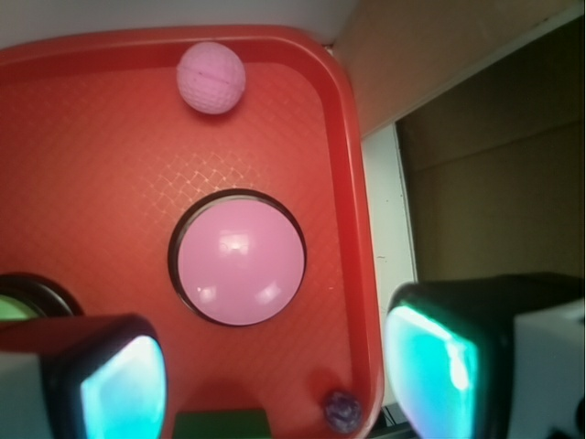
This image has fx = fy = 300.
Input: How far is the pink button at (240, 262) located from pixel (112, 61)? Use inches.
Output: approximately 6.4 in
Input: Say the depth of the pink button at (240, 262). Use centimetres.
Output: approximately 17.2 cm
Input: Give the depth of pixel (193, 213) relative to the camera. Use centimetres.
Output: approximately 17.6 cm
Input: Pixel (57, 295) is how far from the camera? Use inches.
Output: approximately 7.0 in
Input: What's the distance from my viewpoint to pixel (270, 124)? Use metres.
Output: approximately 0.218 m
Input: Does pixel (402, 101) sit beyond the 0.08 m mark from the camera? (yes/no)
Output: yes
